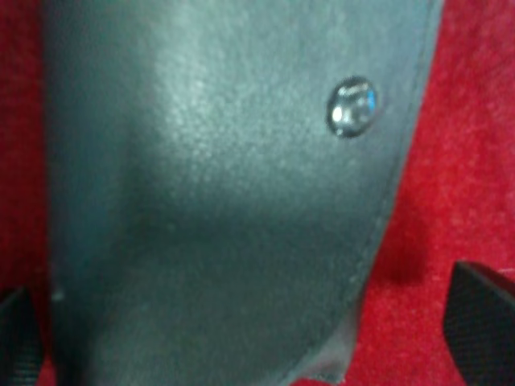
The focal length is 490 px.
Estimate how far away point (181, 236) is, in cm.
7.9
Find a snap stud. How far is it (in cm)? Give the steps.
Location: (352, 105)
Edge pixels: (329, 129), (373, 85)
Apparent size = sqrt((373 - 329)**2 + (129 - 85)**2) = 62 px
True size ~ 1.0 cm
Depth = focal length * true size / apparent size = 490 * 1.0 / 62 = 7.9 cm
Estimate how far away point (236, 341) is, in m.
0.092
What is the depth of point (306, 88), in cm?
7.7
